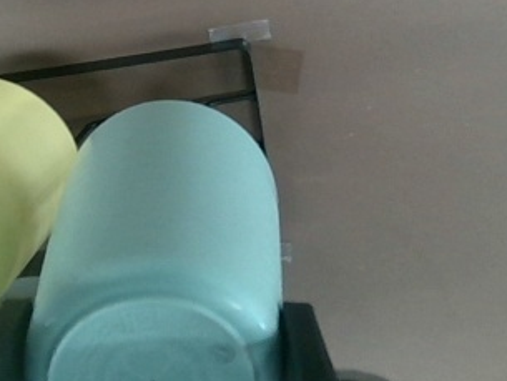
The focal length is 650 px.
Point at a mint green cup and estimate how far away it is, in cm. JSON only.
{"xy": [157, 338], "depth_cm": 13.2}
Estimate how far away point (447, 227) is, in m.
0.36
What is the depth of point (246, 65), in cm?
32.5
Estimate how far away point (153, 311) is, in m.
0.13
